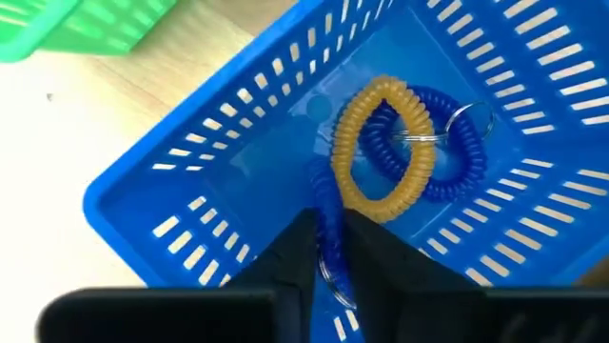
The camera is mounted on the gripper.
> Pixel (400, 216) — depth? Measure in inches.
I'd estimate 5.8 in.
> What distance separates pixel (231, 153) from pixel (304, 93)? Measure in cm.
Roughly 4.2 cm.
